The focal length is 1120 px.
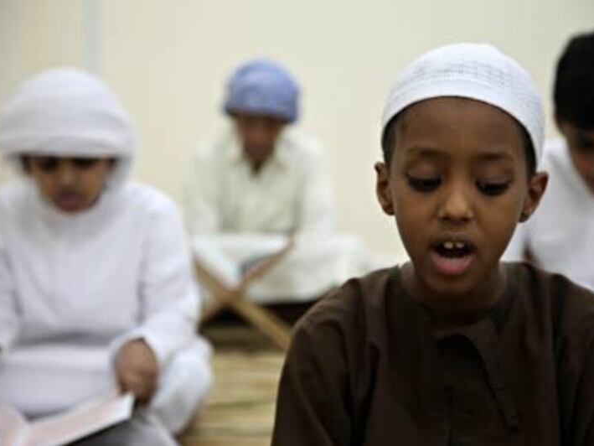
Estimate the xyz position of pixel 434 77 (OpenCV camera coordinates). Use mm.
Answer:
(170, -180, 1385)

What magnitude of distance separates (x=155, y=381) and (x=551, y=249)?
1.05m

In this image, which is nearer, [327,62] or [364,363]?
[364,363]

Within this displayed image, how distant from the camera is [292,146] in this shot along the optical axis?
16.1 feet

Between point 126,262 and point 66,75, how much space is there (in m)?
0.48

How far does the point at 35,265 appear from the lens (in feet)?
9.01

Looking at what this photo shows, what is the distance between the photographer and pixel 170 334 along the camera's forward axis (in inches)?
106

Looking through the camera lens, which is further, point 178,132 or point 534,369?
point 178,132

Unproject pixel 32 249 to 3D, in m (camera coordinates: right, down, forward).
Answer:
(-0.65, 0.07, 2.76)

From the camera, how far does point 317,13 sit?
561cm

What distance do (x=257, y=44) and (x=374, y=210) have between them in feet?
3.39

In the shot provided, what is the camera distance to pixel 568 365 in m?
1.45

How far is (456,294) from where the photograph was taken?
1.42 metres

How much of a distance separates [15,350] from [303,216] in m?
2.25

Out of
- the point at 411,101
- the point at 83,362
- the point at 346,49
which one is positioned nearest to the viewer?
the point at 411,101

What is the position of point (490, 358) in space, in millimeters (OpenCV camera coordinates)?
(249, 174, 1437)

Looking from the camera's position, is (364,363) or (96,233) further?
(96,233)

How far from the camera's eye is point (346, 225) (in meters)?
5.78

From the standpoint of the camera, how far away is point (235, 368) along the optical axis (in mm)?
3865

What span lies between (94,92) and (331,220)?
2.28m

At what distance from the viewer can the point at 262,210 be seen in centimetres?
484

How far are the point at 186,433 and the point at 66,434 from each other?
0.69 meters

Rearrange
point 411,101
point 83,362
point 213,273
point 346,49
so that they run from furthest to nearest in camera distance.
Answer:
1. point 346,49
2. point 213,273
3. point 83,362
4. point 411,101
